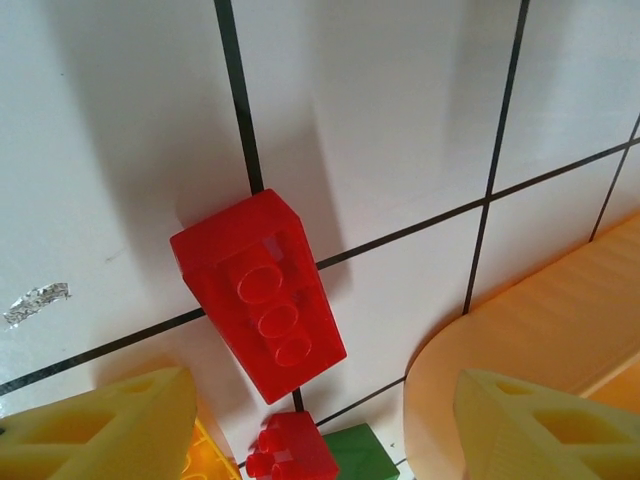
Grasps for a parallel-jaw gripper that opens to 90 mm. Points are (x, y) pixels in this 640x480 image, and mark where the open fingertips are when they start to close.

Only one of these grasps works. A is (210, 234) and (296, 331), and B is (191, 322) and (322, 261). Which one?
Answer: B

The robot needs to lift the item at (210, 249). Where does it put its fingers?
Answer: [[180, 333], [331, 250]]

